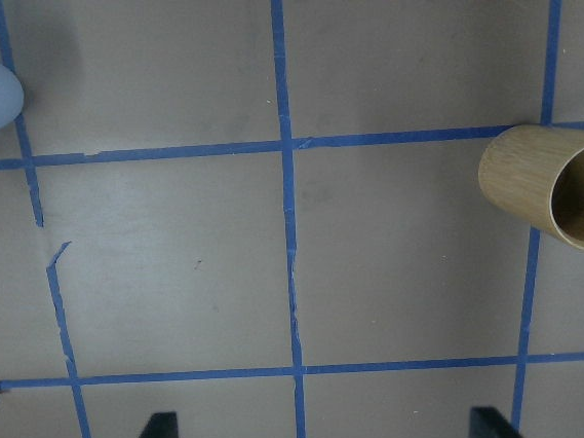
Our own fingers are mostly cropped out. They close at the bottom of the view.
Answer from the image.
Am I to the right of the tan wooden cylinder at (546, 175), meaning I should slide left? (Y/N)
N
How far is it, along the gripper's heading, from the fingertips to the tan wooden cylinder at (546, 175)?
About 17.5 centimeters, forward only.
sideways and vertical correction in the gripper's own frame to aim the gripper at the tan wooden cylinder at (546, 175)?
The gripper should go 16.8 centimeters to the right and 9.2 centimeters up.
